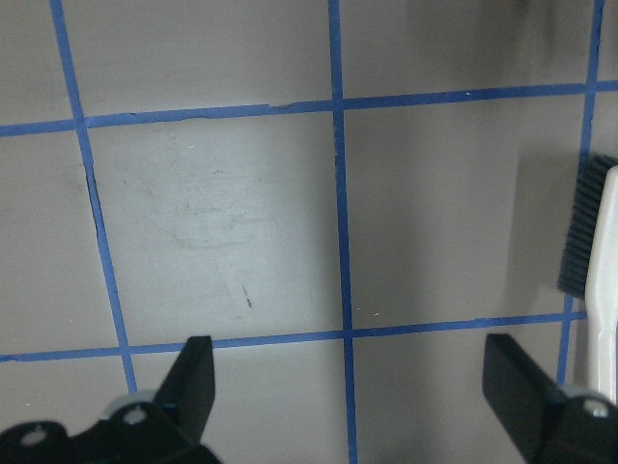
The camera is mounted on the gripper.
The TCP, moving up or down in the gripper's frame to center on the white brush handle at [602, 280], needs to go 63 mm down.
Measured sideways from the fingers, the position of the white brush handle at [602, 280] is 252 mm right.
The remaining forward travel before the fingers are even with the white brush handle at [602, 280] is 264 mm.
